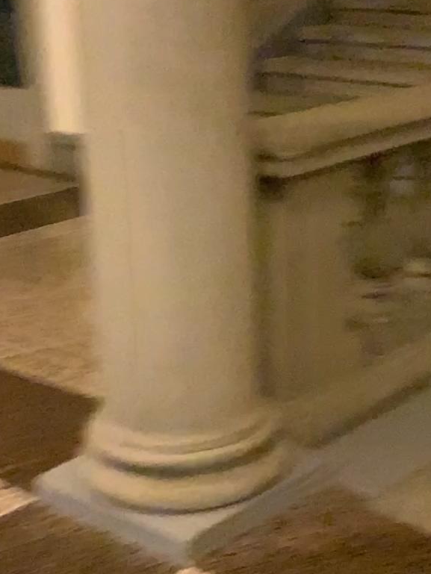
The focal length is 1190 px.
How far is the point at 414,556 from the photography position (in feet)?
8.97

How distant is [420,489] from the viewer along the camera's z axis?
3.03 meters

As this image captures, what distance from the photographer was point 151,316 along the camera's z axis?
2.80 metres

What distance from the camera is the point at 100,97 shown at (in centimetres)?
269

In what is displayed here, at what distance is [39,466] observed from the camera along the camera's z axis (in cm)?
329

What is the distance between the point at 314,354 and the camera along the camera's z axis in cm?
323

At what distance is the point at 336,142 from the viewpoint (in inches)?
122

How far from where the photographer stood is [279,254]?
10.0 ft

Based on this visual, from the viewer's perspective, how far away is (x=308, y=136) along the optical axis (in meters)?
3.02
